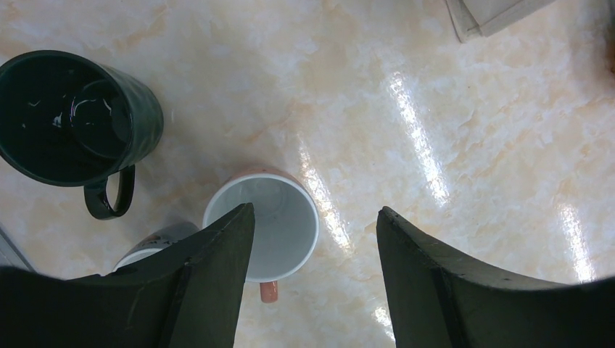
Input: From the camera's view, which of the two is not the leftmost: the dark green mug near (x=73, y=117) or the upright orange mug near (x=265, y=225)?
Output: the upright orange mug
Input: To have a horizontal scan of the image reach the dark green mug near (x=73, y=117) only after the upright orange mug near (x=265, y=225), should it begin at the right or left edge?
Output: right
